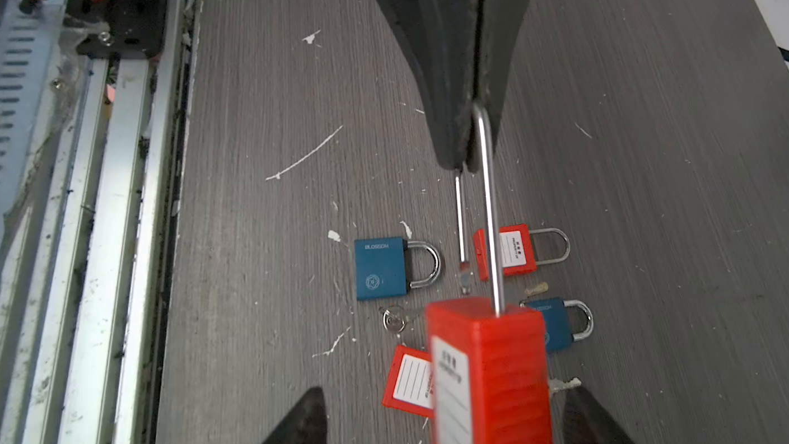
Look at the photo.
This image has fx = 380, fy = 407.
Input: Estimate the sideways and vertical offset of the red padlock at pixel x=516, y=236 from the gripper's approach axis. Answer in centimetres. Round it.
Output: Right 6 centimetres / down 9 centimetres.
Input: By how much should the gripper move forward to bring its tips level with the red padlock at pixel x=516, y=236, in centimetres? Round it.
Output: Approximately 21 centimetres.
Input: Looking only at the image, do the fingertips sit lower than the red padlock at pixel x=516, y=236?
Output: Yes.
